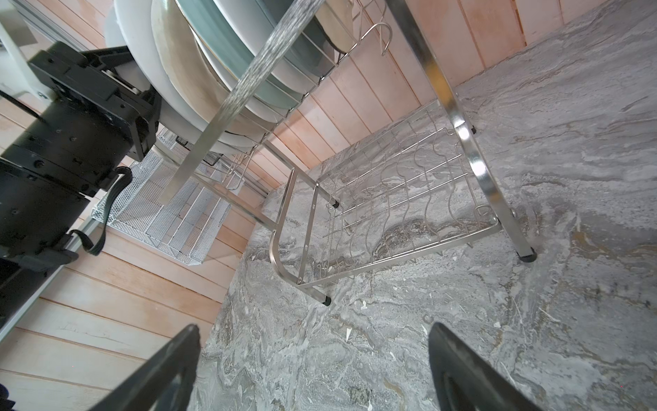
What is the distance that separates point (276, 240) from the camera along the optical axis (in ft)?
1.333

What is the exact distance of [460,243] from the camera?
0.316 metres

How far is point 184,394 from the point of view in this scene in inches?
2.75

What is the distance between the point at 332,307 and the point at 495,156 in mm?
356

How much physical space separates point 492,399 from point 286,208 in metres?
0.412

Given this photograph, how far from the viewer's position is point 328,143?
764mm

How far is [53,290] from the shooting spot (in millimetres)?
547

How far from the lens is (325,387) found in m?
0.363

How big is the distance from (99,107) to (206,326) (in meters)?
0.810

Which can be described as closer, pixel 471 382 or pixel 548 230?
pixel 471 382

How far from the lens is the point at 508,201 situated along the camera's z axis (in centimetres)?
33.0

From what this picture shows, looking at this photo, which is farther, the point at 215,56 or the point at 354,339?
the point at 354,339

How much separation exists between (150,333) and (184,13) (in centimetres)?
83.2

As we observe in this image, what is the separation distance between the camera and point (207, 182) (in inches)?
13.15

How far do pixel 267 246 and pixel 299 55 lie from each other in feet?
2.113

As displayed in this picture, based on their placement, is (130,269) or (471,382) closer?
(471,382)

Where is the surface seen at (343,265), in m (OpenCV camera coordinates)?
(0.027, 0.113, 0.475)

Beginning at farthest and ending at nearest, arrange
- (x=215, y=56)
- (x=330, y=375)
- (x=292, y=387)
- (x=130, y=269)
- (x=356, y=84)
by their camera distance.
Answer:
(x=130, y=269)
(x=356, y=84)
(x=292, y=387)
(x=330, y=375)
(x=215, y=56)

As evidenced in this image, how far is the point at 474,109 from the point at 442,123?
0.058 metres

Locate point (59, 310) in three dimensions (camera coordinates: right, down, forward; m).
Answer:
(-0.680, 0.250, 0.550)

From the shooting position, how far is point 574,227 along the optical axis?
0.270 metres

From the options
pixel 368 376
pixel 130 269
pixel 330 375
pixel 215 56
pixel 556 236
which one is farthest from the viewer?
pixel 130 269

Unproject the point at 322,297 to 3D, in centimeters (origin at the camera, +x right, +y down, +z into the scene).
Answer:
(-1.3, 16.1, 43.9)
